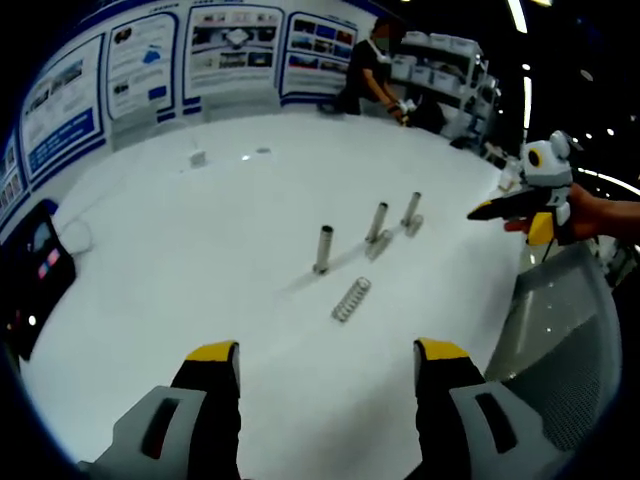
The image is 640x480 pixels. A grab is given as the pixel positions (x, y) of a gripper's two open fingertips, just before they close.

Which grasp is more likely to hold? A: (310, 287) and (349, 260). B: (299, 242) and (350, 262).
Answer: B

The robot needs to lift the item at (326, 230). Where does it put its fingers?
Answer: [[310, 249], [336, 257]]

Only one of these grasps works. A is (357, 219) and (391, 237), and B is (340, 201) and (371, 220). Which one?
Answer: A

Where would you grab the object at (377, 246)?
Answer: [[361, 212], [397, 236]]

